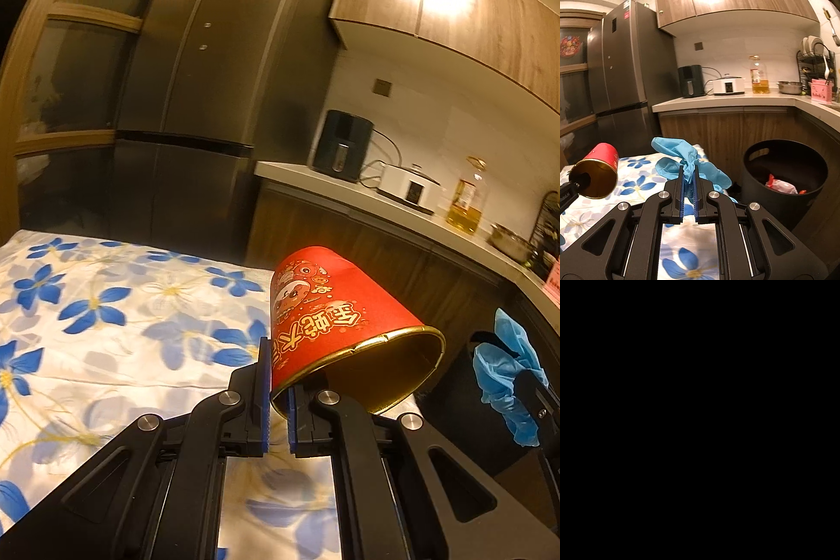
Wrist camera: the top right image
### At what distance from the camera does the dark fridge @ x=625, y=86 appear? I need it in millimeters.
about 765 mm

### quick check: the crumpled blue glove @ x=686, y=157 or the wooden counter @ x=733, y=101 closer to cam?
the crumpled blue glove

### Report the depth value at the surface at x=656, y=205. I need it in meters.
about 0.065 m

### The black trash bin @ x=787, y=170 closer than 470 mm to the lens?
yes

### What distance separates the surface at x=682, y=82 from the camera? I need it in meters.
about 1.083 m

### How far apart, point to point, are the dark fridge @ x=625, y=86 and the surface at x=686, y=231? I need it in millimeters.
about 934 mm

